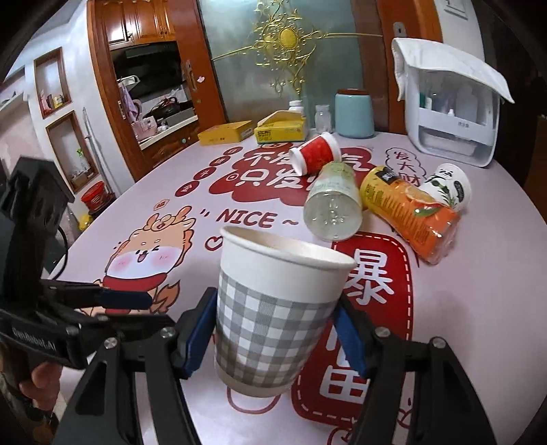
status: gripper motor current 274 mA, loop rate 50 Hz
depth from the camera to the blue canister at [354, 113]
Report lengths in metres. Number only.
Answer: 0.445
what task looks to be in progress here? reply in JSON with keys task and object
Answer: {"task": "picking up or holding with the gripper", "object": "paper cup"}
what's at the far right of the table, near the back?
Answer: white cabinet-like holder with cloth on top
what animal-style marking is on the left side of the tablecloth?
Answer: It has a cartoon tiger-like animal printed on it.
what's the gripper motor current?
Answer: 274 mA
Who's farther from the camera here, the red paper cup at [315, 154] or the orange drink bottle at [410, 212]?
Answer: red paper cup
